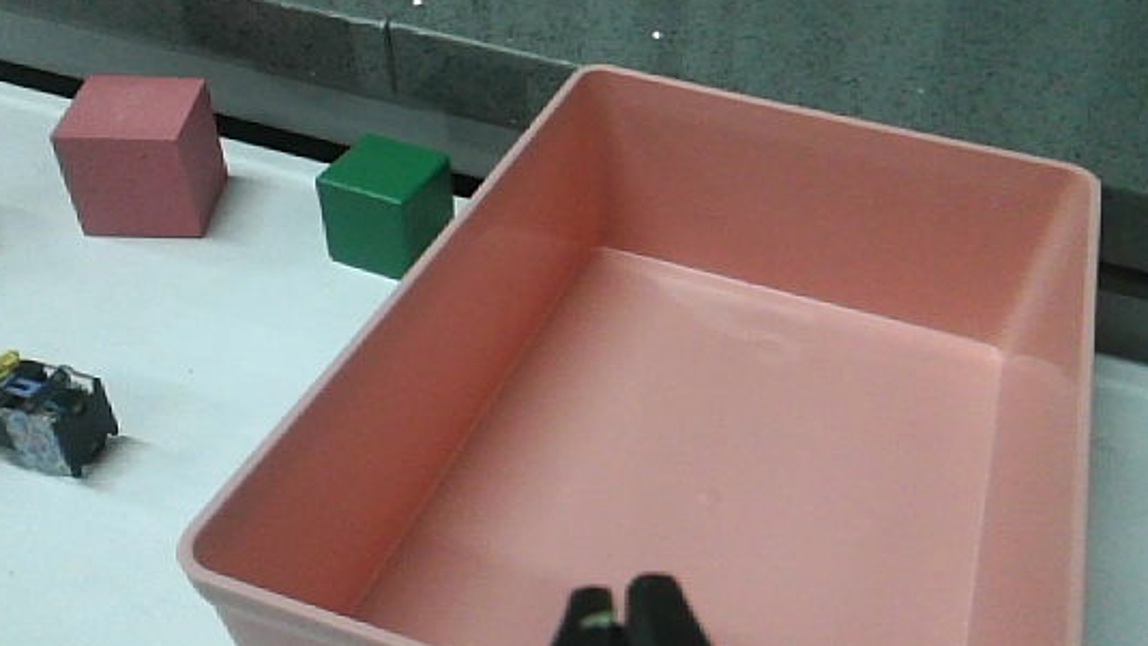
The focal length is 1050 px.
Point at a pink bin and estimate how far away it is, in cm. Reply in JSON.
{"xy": [756, 350], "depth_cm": 51.0}
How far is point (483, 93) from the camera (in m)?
0.543
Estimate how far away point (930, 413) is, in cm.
48.8
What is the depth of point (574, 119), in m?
0.494
